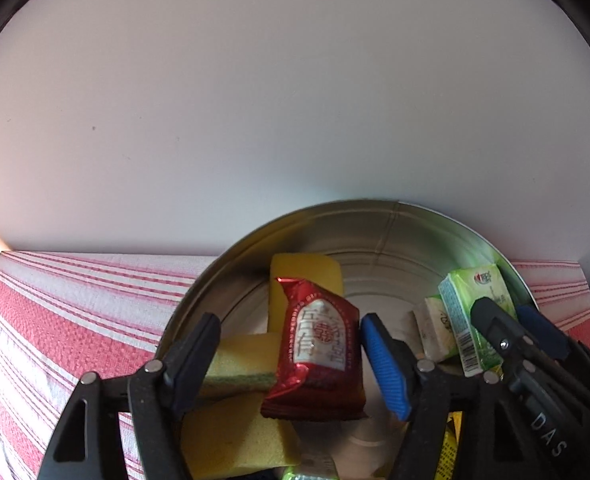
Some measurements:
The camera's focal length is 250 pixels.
viewer distance to pixel (312, 460): 11 cm
Euclidean pixel (471, 195)–pixel (397, 321): 12 cm
foreground pick, pixel (180, 162) vs pixel (319, 438): Pixel (319, 438)
